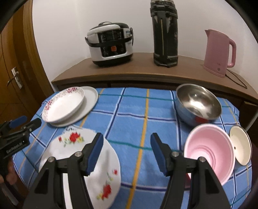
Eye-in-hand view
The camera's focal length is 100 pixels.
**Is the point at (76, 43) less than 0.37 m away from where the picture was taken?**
No

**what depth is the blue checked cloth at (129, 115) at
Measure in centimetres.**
24.5 cm

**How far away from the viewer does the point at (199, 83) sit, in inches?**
10.9 in

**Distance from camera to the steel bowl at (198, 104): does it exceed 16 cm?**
Yes

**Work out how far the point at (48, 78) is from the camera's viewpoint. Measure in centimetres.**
40.9 cm

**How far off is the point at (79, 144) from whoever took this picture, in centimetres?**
18.3 cm

